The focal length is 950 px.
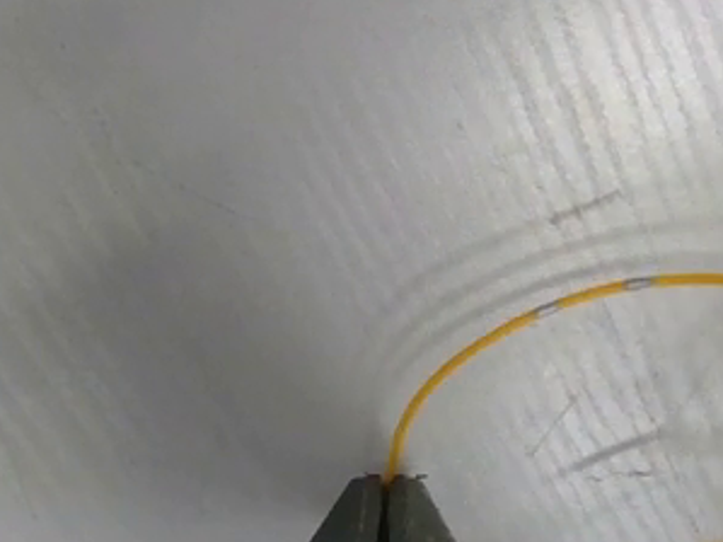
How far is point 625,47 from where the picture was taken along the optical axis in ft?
0.44

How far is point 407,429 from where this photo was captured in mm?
145

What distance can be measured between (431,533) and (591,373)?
0.04 metres

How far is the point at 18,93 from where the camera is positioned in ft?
0.45

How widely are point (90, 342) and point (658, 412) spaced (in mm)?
87

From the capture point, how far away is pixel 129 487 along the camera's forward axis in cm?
14.8

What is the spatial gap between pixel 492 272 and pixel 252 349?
0.04m

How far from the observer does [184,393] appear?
0.475ft

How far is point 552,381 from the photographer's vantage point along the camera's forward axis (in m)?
0.14

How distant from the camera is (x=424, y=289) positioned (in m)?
0.14

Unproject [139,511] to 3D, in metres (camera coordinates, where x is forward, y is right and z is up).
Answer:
(0.148, -0.035, -0.038)

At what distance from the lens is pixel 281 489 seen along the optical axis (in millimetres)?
147

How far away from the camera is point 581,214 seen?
13.8 centimetres

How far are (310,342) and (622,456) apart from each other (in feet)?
0.17

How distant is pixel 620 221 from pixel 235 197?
0.06 m

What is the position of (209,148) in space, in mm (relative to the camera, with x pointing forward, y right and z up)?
(139, -21, 17)

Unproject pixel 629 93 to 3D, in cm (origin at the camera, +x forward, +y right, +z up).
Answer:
(13.6, 3.8, 2.5)

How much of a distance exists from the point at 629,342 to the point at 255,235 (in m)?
0.06
